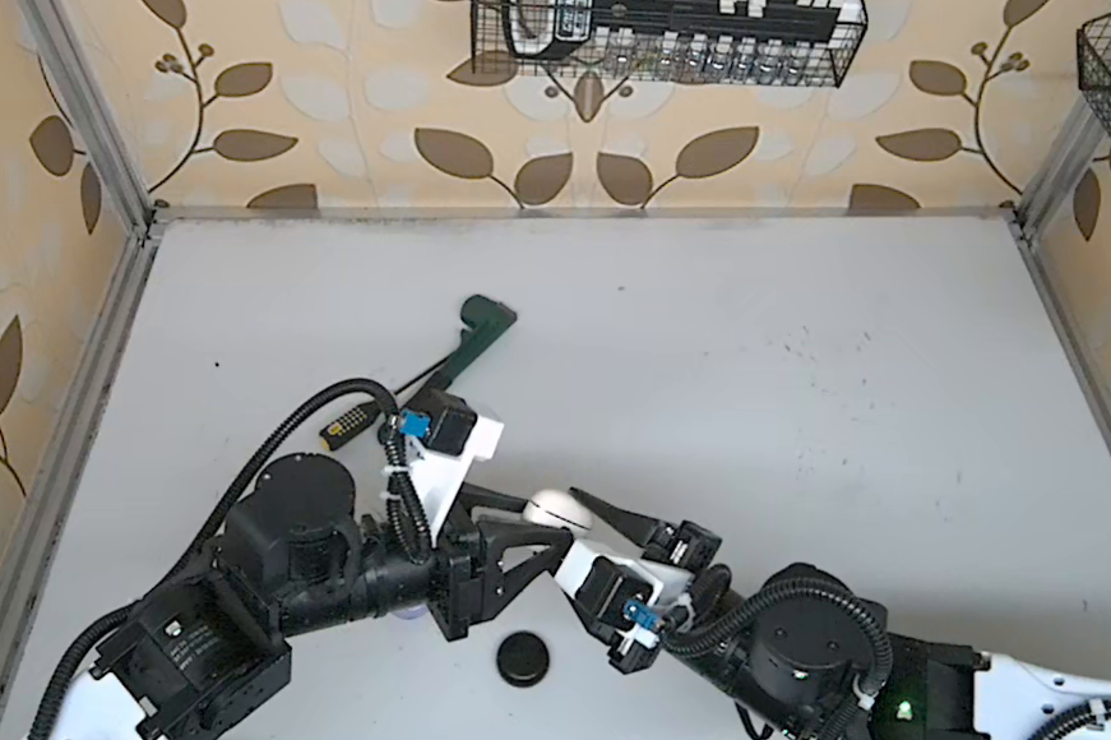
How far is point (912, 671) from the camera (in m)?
0.546
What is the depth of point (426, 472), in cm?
58.4
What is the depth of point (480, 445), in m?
0.585
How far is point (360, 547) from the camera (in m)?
0.581
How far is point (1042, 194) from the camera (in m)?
1.202
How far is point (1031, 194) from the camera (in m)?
1.224
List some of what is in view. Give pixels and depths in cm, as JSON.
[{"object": "black round charging case", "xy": [532, 667], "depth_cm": 85.2}]
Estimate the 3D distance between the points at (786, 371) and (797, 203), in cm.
27.5
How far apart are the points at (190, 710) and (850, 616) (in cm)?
34.0
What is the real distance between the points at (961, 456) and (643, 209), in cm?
49.8
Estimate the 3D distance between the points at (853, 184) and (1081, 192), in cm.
27.5
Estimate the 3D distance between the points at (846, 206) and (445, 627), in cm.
88.6
